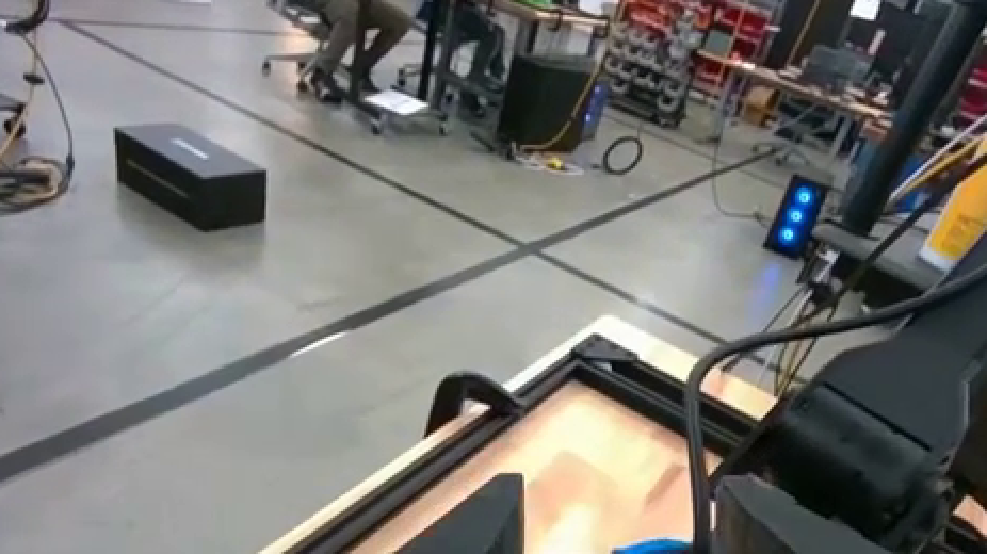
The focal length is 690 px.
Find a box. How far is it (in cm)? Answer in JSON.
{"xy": [190, 175], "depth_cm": 257.8}
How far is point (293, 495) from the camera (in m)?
1.66
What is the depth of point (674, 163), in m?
5.26
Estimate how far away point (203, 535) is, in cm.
149.7
